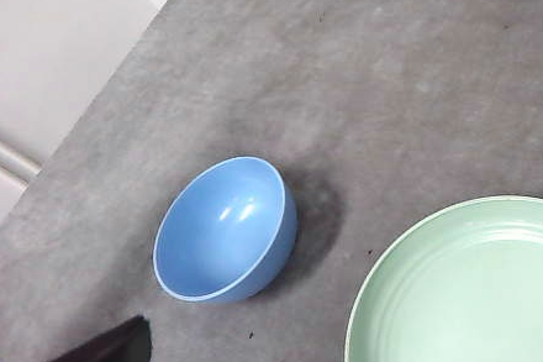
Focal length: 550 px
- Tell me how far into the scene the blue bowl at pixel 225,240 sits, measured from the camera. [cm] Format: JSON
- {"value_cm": 52.4}
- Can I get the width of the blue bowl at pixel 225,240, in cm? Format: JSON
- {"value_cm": 13.1}
